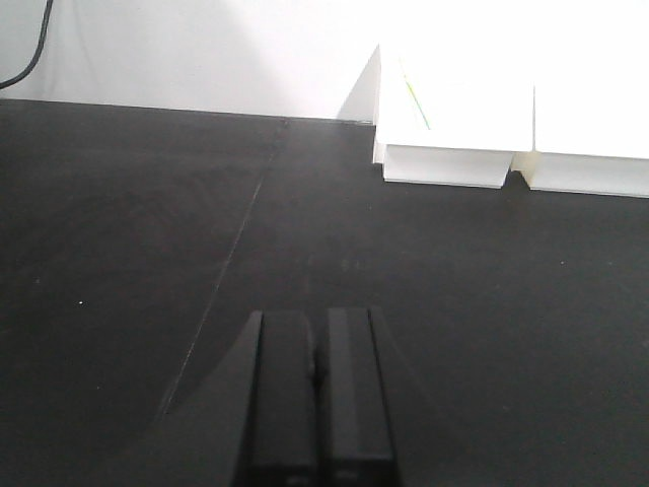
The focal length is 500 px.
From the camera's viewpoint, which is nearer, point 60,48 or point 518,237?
point 518,237

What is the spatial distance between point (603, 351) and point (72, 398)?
34.3 centimetres

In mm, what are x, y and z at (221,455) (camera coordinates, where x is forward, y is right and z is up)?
(65, -12, -30)

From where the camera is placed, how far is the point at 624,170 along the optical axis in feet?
1.721

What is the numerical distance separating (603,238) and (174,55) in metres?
0.589

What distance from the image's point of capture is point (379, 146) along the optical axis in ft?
1.888

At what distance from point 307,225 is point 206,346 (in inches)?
6.81

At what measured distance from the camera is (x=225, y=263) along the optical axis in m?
0.420

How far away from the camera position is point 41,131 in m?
0.664

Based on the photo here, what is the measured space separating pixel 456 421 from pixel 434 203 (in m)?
0.264

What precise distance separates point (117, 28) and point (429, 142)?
48.0 cm

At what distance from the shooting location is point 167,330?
1.151 feet

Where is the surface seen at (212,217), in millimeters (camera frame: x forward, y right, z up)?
(485, -98, 5)

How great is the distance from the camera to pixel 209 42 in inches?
27.84

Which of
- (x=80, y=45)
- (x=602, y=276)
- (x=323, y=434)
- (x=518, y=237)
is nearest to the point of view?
(x=323, y=434)

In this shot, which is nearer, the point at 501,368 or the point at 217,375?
the point at 217,375

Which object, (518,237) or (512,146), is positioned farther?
(512,146)

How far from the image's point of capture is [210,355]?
0.330 meters

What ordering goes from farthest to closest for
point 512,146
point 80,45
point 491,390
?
point 80,45
point 512,146
point 491,390

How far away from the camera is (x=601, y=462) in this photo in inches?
10.70

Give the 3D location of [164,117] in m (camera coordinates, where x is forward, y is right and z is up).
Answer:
(0.724, -0.215, 0.152)

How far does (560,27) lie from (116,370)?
659 mm

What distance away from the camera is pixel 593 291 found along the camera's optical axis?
1.310 ft
